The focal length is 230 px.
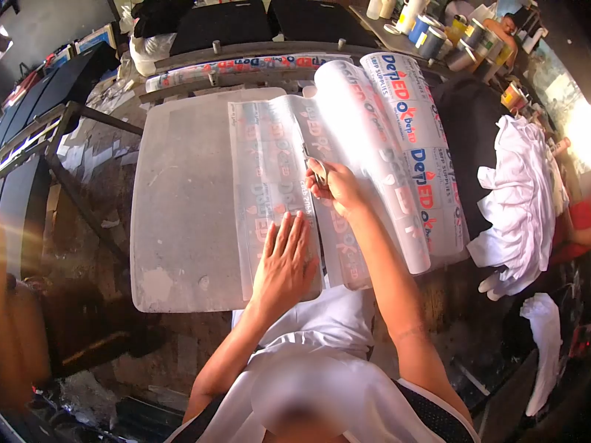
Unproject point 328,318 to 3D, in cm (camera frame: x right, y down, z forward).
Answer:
(9.4, 26.8, 58.9)

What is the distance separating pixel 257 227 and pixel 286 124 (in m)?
0.262

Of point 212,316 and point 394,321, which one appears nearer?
point 394,321

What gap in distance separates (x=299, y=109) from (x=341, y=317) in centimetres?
56.3

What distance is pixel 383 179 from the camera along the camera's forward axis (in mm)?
393

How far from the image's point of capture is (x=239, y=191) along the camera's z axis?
0.466 m

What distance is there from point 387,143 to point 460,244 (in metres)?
0.280

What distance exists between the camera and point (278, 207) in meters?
0.466

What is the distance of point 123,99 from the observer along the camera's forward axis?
136.9 centimetres

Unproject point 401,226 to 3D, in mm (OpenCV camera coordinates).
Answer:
(186, 9, 372)

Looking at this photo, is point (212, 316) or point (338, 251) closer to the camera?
point (338, 251)

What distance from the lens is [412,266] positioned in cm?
37.0

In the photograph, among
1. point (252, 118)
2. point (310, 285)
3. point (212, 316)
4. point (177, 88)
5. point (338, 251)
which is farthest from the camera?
point (212, 316)

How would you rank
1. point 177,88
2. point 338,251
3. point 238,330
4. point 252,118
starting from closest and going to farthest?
1. point 238,330
2. point 338,251
3. point 252,118
4. point 177,88

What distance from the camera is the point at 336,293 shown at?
611 millimetres

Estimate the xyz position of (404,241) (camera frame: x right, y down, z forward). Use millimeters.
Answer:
(193, 35, 372)

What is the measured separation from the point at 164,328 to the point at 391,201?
1275 millimetres

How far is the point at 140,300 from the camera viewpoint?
37.9 cm

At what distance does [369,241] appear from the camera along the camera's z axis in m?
0.394

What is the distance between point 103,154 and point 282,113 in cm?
156.1

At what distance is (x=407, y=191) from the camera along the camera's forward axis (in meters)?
0.380

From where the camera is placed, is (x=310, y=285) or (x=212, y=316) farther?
(x=212, y=316)

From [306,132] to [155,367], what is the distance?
147.0cm
